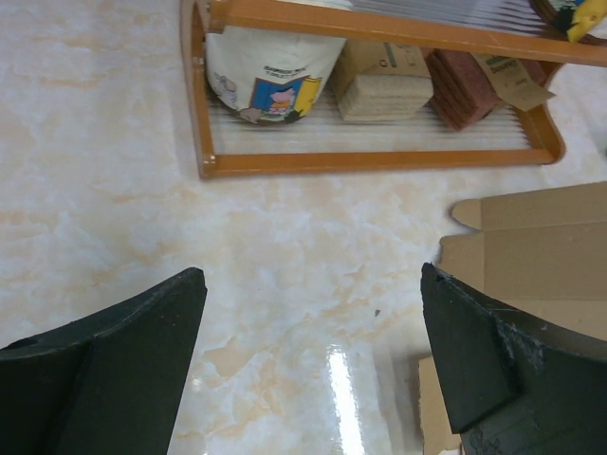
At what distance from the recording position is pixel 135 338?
9.2cm

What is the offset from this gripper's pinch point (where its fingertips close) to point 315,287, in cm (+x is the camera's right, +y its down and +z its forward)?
(0.6, 3.8, 20.8)

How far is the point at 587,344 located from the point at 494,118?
0.55 m

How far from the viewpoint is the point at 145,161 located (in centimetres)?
34.8

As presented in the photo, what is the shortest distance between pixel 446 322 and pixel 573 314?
28.7 centimetres

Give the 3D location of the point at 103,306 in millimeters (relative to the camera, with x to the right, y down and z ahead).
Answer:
(-163, 63, 293)

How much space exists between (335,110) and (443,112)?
5.63 inches

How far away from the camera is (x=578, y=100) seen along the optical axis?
2.103 feet

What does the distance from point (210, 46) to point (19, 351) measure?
1.022 feet

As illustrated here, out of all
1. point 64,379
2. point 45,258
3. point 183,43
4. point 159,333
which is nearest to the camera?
point 64,379

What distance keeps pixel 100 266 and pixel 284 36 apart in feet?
0.77

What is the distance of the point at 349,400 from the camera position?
329mm

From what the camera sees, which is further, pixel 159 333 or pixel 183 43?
pixel 183 43

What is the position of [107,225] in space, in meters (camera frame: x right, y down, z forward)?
(-0.172, -0.003, 0.316)

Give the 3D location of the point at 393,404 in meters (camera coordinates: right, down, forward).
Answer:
(0.078, 0.163, 0.340)

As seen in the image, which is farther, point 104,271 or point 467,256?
point 467,256

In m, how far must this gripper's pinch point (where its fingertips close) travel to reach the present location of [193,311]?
0.05

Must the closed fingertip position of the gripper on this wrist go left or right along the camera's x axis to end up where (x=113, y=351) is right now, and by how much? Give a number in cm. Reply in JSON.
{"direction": "left", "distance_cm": 4.5}

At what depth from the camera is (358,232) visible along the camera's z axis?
395 millimetres

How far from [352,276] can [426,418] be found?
0.14m

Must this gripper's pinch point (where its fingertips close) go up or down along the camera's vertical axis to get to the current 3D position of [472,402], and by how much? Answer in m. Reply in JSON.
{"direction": "down", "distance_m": 0.028}

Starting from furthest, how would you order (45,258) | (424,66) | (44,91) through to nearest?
(424,66)
(44,91)
(45,258)

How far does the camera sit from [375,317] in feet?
1.20

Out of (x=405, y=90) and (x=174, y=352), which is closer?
(x=174, y=352)

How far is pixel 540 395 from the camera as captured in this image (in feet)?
0.23

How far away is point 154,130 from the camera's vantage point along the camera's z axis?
14.23 inches

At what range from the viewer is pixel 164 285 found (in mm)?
119
